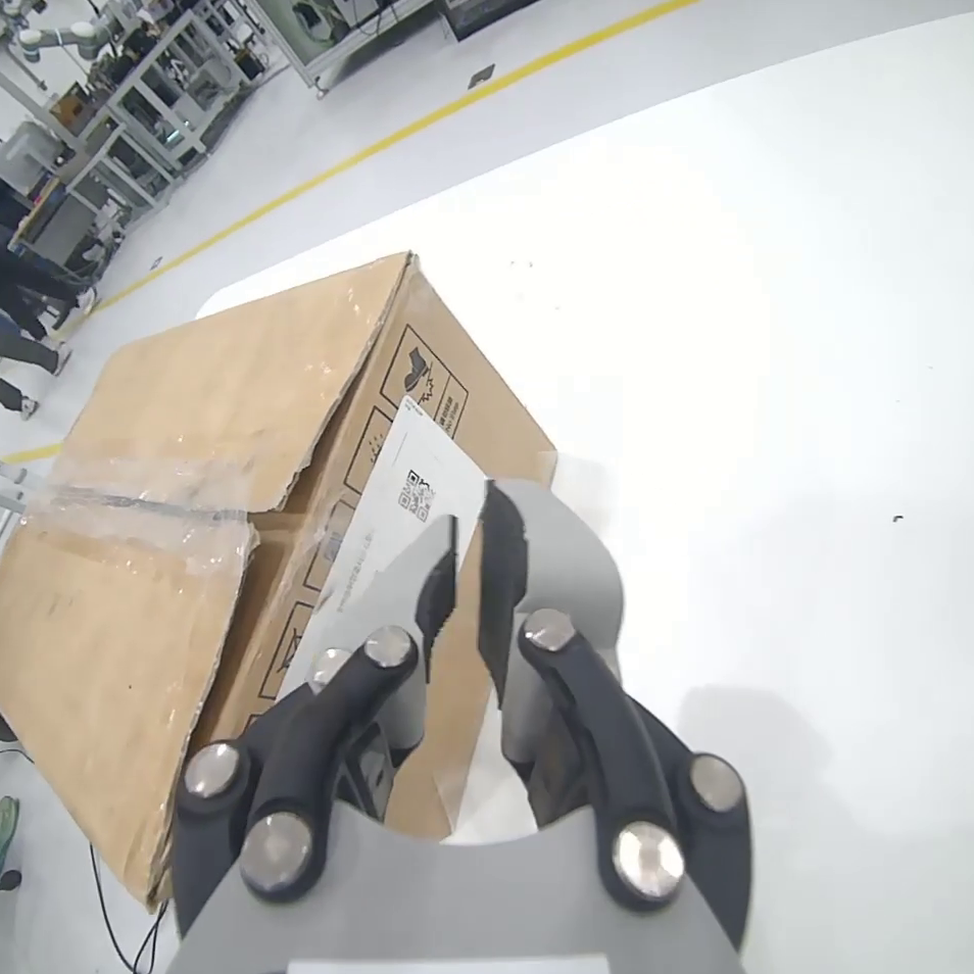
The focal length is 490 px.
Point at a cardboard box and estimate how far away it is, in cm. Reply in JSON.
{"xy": [145, 612], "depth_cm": 19.2}
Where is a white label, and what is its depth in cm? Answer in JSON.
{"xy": [422, 477], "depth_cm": 21.4}
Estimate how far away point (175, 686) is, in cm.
16.4
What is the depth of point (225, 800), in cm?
6.5
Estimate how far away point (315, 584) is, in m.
0.175
